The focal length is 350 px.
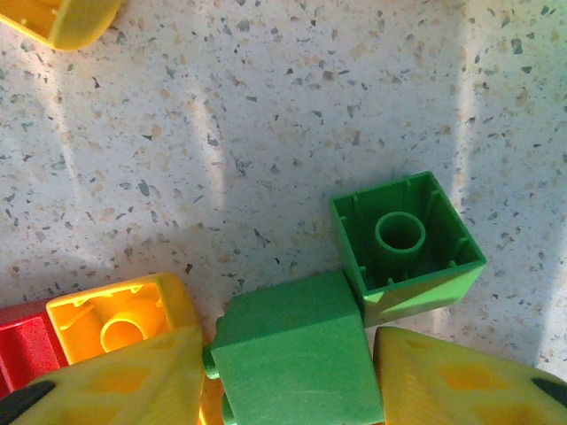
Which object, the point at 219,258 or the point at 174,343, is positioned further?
the point at 219,258

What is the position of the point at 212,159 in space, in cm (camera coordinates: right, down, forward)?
(-2.3, -1.8, 10.9)

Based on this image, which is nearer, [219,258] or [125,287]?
[125,287]

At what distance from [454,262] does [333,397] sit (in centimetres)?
4.6

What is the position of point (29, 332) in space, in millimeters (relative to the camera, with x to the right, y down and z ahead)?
(-73, 33, 97)

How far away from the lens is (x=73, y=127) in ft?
0.348

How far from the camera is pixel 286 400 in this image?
84mm

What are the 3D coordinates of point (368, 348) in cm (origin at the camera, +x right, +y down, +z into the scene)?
(2.0, 3.2, 8.3)

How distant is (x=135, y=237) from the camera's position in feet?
0.369

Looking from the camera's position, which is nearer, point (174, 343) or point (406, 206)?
point (174, 343)

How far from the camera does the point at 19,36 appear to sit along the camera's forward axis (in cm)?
10.1

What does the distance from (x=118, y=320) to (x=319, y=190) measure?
7.0 centimetres

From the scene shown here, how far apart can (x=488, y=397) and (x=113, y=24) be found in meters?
0.129

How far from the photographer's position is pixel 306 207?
0.112m

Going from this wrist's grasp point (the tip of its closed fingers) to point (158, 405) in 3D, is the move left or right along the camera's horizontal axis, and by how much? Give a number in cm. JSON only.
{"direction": "left", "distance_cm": 2.3}

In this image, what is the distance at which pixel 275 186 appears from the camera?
11.1 centimetres

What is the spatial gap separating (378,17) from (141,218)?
96 mm

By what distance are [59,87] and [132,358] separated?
0.084 metres

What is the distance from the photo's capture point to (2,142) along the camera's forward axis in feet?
0.349

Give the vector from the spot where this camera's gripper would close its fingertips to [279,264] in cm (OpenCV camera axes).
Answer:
(-0.3, -1.9, 2.2)

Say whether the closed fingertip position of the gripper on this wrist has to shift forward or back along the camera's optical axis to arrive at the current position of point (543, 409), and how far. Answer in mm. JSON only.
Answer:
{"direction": "back", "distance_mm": 38}

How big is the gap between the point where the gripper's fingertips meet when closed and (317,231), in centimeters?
3.7

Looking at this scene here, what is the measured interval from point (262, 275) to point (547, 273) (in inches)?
3.87

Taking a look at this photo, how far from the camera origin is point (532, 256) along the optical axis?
0.117 m

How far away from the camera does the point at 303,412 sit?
3.33 inches
